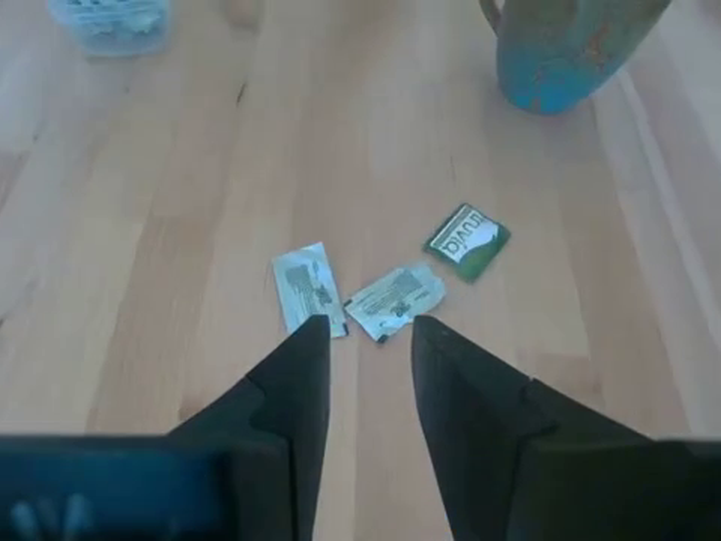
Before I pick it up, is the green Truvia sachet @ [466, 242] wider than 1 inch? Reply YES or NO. YES.
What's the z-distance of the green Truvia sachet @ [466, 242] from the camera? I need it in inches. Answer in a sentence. The range from the camera to the green Truvia sachet @ [466, 242] is 12.7 inches.
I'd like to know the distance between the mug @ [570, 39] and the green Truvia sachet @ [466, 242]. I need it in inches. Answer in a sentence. A straight line from the mug @ [570, 39] to the green Truvia sachet @ [466, 242] would be 6.1 inches long.
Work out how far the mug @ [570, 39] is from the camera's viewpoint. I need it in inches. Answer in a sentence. The z-distance from the camera to the mug @ [570, 39] is 12.9 inches.
